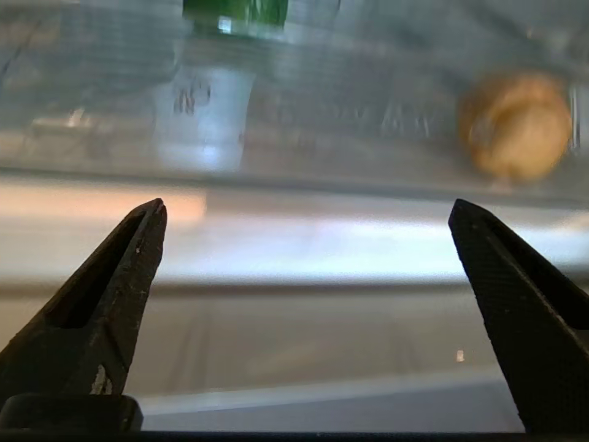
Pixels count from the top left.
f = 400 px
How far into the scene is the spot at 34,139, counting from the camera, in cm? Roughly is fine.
Roughly 18 cm from the viewpoint.
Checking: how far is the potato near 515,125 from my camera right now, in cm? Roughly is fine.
The depth is 25 cm.
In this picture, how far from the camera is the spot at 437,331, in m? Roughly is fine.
It's roughly 0.25 m from the lens.
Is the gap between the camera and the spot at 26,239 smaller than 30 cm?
yes
